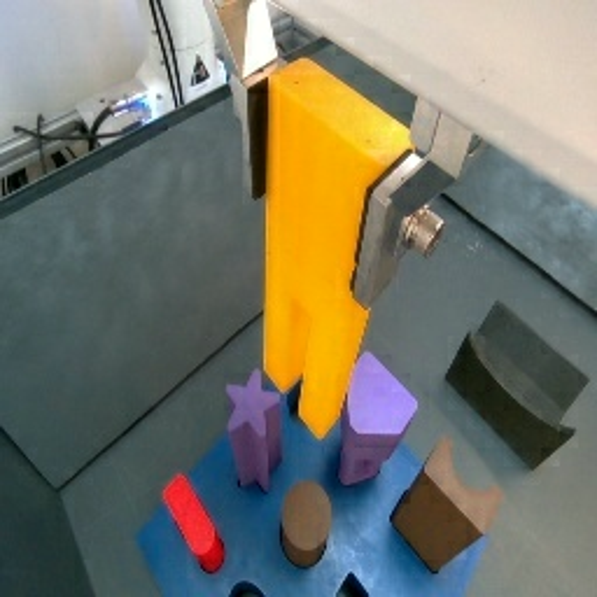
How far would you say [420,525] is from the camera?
0.973 ft

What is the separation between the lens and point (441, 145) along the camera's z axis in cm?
9.3

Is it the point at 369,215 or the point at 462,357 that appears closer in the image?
the point at 369,215

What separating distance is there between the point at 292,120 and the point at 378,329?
1.306 feet

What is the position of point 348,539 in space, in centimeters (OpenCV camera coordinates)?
(5.2, 16.2, 32.8)

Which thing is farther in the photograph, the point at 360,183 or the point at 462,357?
the point at 462,357

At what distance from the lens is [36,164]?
751 millimetres

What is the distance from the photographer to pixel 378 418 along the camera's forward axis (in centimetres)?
27.4

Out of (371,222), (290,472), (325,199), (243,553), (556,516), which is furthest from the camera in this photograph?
(556,516)

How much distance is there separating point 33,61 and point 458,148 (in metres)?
0.943

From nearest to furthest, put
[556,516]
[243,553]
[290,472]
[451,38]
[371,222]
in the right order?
[451,38] → [371,222] → [243,553] → [290,472] → [556,516]

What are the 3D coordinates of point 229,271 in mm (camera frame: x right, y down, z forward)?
(-80, -29, 475)

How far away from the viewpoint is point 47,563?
0.319m

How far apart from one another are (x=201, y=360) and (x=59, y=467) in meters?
0.172

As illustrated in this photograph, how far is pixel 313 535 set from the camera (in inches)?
11.14

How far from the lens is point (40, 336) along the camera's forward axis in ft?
1.221

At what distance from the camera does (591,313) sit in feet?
1.694

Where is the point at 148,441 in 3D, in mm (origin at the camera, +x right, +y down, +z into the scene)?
(-165, 122, 418)

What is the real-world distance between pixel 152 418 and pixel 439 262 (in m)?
0.439

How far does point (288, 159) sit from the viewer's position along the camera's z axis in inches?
5.47

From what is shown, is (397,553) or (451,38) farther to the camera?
(397,553)

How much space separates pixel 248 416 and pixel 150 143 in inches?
11.10

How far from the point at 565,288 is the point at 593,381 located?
11.0 centimetres
